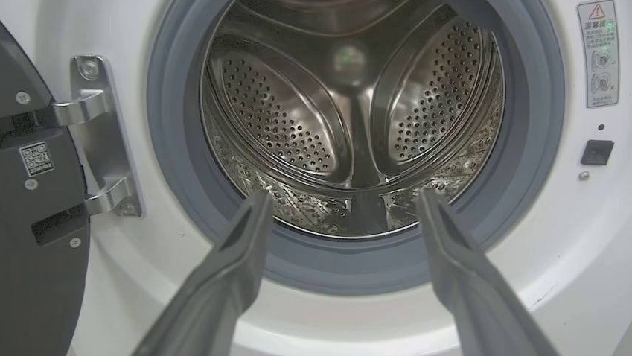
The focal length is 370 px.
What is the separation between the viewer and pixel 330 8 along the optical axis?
602mm

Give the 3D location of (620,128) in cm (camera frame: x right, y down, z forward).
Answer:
(25.2, -4.1, 27.6)

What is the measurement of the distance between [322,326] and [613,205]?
1.021 feet

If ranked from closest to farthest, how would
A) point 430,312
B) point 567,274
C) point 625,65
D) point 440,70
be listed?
point 625,65, point 567,274, point 430,312, point 440,70

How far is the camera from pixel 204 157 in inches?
14.40

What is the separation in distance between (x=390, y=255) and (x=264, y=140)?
41.7cm

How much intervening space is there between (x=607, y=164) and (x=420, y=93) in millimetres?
397

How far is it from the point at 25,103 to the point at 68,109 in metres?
0.03

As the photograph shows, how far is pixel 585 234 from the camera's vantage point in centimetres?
31.7

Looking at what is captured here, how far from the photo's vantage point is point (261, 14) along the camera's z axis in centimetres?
61.9

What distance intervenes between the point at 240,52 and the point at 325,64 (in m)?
0.15

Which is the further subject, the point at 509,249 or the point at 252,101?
the point at 252,101

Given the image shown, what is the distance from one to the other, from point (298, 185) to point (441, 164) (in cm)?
28.6

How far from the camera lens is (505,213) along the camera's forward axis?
0.32 m

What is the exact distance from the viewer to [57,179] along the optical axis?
0.898ft

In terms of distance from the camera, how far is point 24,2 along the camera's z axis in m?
0.26

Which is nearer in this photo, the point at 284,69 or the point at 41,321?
the point at 41,321

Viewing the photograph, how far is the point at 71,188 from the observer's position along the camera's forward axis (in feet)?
0.93

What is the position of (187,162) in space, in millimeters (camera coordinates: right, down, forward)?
(-110, -13, 328)

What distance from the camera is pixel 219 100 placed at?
696 millimetres

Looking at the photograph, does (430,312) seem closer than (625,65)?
No

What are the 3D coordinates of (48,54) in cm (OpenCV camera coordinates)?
(-19.6, -9.0, 28.2)

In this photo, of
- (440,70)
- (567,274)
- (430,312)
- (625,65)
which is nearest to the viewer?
(625,65)
